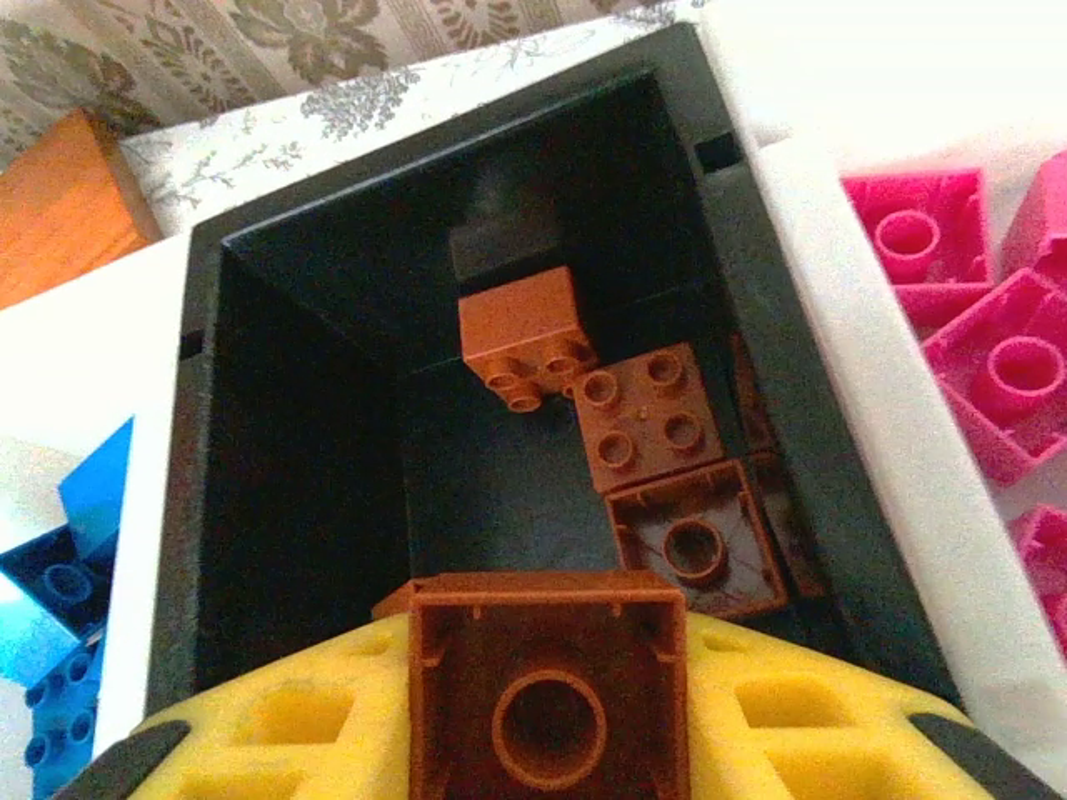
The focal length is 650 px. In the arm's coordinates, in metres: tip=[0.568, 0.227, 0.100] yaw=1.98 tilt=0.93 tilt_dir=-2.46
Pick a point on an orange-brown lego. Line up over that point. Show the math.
Orange-brown lego: pixel (500, 642)
Going straight down, the gripper lands at: (546, 647)
Gap right in the image ≈ -0.003 m
Gap up in the image ≈ 0.000 m
Image right, in the arm's axes = (cos(yaw), sin(yaw)) = (cos(1.98), sin(1.98)) = (-0.398, 0.917)
Image up, in the arm's axes = (-sin(yaw), cos(yaw)) = (-0.917, -0.398)
Move = gap right × image right + gap up × image up = -0.003 × (-0.398, 0.917) + 0.000 × (-0.917, -0.398) = (0.001, -0.003) m
Goal = tip + move = (0.568, 0.227) + (0.001, -0.003) = (0.569, 0.224) m
Distance to move = √(0.001² + (-0.003)²) = 0.003 m
Lined up before the move (within 0.02 m)? 0.003 < 0.02, so yes
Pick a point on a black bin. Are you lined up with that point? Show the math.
Black bin: pixel (332, 434)
Going straight down, the gripper lands at: (546, 647)
Gap right in the image ≈ -0.069 m
Gap up in the image ≈ 0.057 m
Image right, in the arm's axes = (cos(yaw), sin(yaw)) = (cos(1.98), sin(1.98)) = (-0.398, 0.917)
Image up, in the arm's axes = (-sin(yaw), cos(yaw)) = (-0.917, -0.398)
Move = gap right × image right + gap up × image up = -0.069 × (-0.398, 0.917) + 0.057 × (-0.917, -0.398) = (-0.025, -0.086) m
Goal = tip + move = (0.568, 0.227) + (-0.025, -0.086) = (0.543, 0.141) m
Distance to move = √((-0.025)² + (-0.086)²) = 0.090 m
Lined up (within 0.02 m)? 0.090 ≥ 0.02, so no
